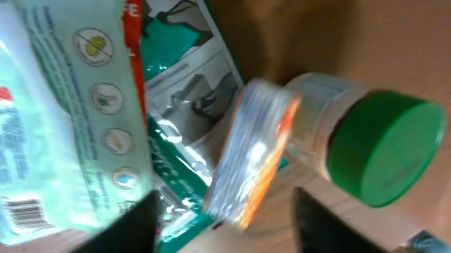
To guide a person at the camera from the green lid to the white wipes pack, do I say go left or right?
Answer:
left
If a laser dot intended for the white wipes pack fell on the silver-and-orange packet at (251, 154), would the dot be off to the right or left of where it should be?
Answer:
right
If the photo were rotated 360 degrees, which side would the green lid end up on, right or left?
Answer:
right
